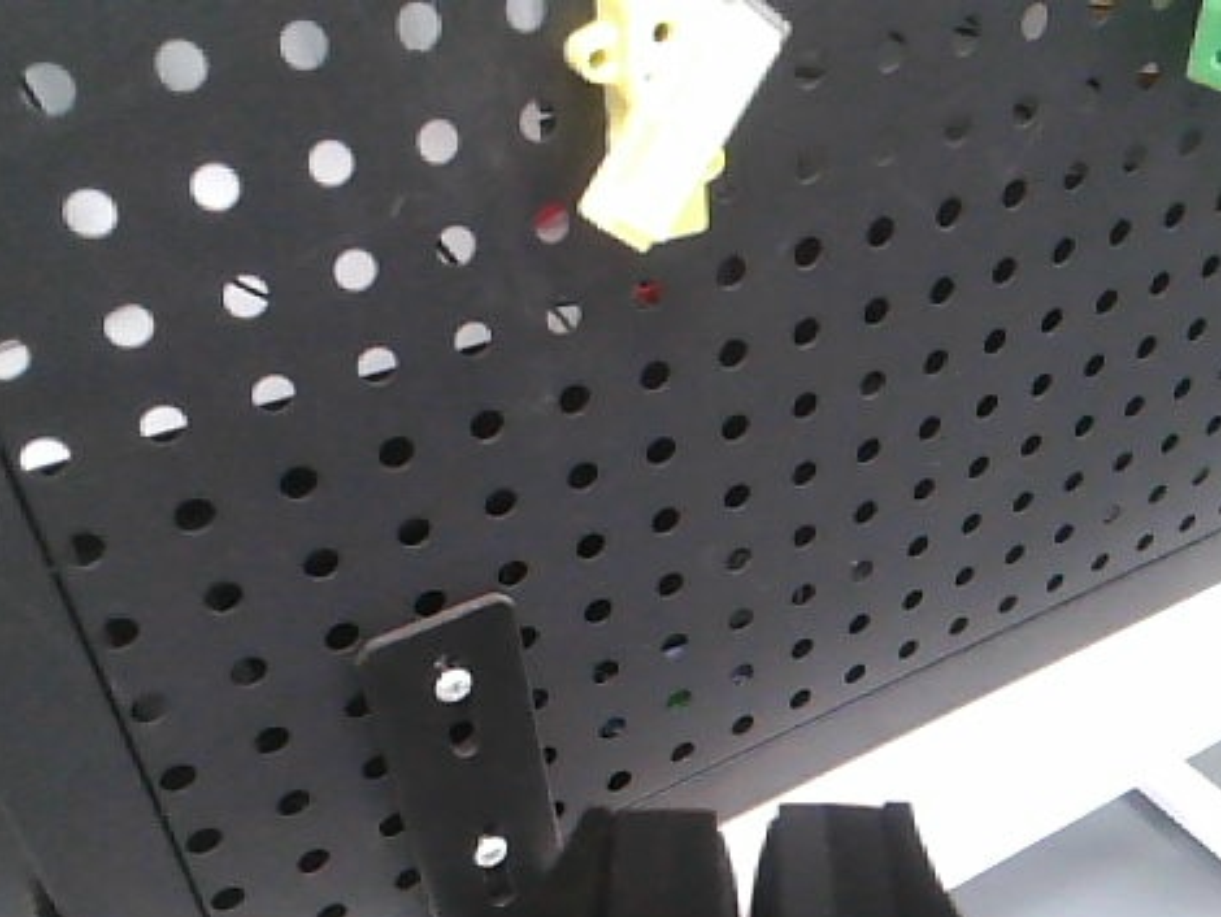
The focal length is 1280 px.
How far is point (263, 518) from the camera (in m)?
0.203
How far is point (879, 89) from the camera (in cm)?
22.3
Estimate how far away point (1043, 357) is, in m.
0.280
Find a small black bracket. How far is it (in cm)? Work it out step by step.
Location: (448, 689)
Endpoints: (403, 809), (542, 767)
Apparent size = sqrt((542 - 403)**2 + (809 - 767)**2) = 145 px
True size ~ 2.8 cm
Distance = focal length * true size / apparent size = 1280 * 2.8 / 145 = 24.7 cm
